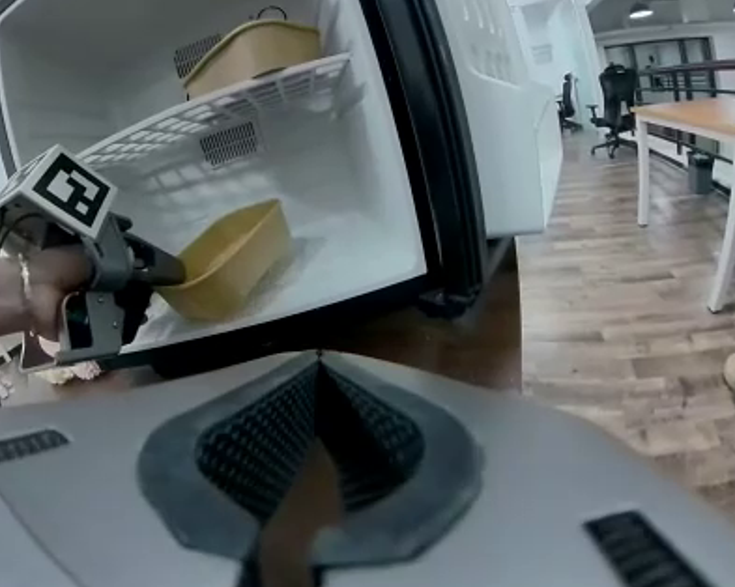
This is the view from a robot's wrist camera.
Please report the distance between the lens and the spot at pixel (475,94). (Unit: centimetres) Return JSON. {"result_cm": 18.0}
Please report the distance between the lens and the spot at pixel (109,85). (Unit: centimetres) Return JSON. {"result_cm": 25.1}
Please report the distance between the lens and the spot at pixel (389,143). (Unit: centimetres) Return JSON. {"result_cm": 22.2}
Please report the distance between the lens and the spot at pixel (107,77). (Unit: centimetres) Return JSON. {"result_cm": 24.2}
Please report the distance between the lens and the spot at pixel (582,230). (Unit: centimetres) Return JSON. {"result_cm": 173.1}
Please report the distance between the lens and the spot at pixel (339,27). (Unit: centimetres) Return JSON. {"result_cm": 18.7}
